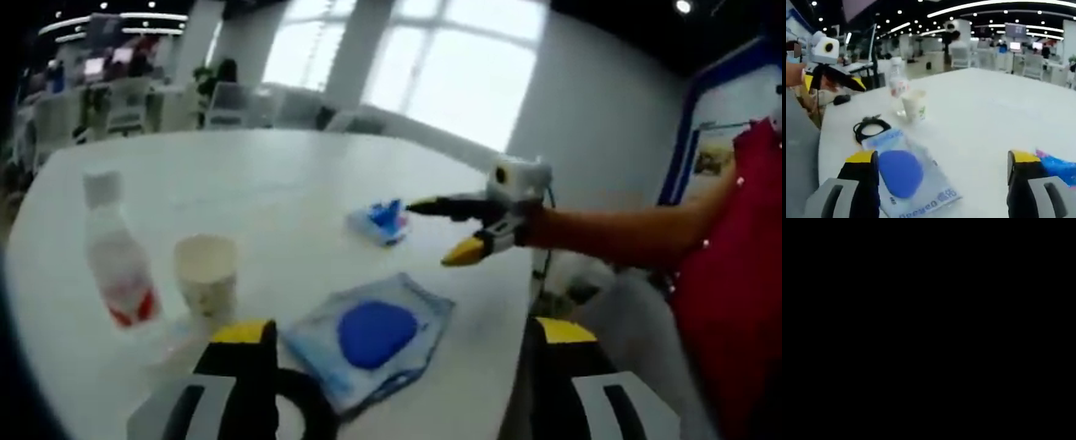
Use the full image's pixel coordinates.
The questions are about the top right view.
What's the z-distance of the table at pixel [1001, 105] from the camera?

42.6 cm

What is the true 3D distance from the table at pixel [1001, 105] to the spot at [876, 132]?

41.6 cm

At what distance from the camera does the pouch at pixel [904, 178] appear?

19.2 cm

Please report the distance between the lens and the spot at [1002, 57].

290.9 cm

What distance separates the spot at [993, 197] from the camera?

15.0 cm

